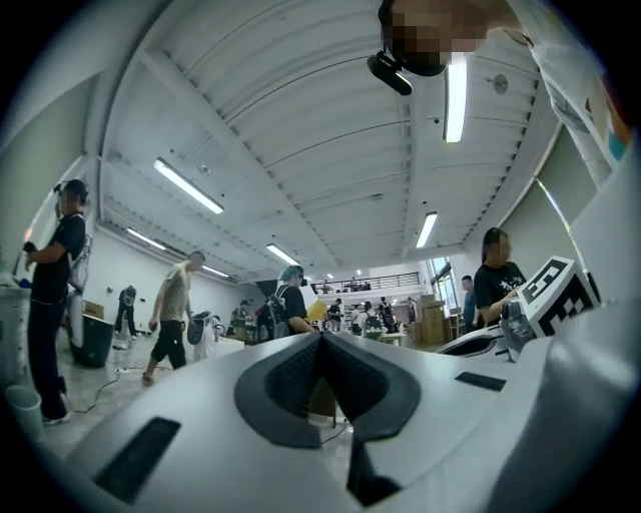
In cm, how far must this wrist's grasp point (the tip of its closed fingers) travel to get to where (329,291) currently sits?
537.1

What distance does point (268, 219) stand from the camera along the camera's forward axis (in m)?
2.797

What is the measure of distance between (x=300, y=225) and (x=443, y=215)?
2846 mm

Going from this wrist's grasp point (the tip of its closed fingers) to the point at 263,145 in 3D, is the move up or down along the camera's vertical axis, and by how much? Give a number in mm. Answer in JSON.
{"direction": "up", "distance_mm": 1397}

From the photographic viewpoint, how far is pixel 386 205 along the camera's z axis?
2.400 m

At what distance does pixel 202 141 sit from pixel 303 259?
3.619 m

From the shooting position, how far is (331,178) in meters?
1.967

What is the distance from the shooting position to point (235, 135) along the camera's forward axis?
1309 millimetres

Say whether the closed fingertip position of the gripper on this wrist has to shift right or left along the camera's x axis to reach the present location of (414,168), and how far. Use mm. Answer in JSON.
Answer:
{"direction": "right", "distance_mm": 1214}

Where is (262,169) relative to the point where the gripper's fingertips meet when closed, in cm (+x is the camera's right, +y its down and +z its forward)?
(-75.6, -123.2, 166.0)

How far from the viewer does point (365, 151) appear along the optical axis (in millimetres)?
1566

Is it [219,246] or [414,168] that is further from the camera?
[219,246]

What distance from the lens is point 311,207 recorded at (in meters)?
2.521

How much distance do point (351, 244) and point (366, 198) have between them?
1.545 metres

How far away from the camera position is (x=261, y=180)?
1815mm

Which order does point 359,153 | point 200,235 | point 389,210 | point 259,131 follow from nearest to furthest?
point 259,131, point 359,153, point 389,210, point 200,235

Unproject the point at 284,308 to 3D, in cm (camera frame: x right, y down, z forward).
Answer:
(-28.1, 40.0, 118.3)

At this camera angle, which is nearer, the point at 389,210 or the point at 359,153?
the point at 359,153

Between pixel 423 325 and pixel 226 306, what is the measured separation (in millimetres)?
6544

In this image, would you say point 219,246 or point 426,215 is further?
point 219,246

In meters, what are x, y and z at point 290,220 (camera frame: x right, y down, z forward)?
(-0.513, -0.682, 2.649)

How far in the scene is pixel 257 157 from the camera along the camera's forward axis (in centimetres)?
163.2

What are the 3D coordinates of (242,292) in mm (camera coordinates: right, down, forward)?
(-2796, 1212, 5134)

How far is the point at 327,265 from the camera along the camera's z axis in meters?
4.645

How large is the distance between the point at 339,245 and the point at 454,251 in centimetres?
328.1

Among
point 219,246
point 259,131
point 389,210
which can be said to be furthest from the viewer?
point 219,246

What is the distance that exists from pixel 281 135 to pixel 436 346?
17.770 ft
